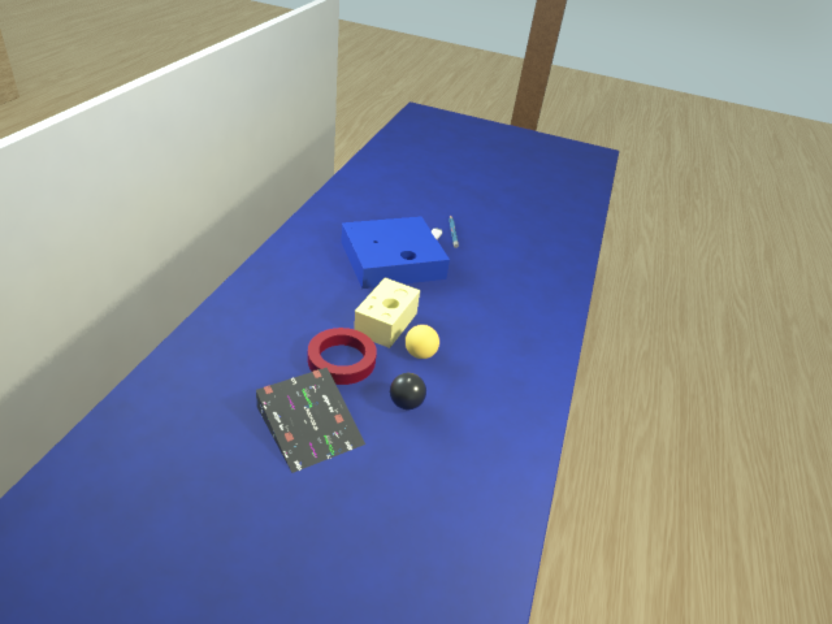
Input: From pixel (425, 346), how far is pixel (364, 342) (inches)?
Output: 4
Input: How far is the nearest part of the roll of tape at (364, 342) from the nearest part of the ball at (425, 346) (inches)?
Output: 2
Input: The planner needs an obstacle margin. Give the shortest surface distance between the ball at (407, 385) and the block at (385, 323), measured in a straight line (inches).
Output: 4
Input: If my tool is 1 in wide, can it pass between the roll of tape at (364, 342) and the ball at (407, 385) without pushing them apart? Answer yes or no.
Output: Yes
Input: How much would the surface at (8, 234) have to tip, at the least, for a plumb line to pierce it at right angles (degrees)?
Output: 90
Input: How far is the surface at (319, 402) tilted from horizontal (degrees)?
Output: 16
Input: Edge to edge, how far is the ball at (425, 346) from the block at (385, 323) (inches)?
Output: 1
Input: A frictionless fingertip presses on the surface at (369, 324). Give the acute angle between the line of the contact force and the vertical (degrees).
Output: 89
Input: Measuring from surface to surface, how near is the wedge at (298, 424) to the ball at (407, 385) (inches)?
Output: 3
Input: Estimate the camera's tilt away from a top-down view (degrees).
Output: 52
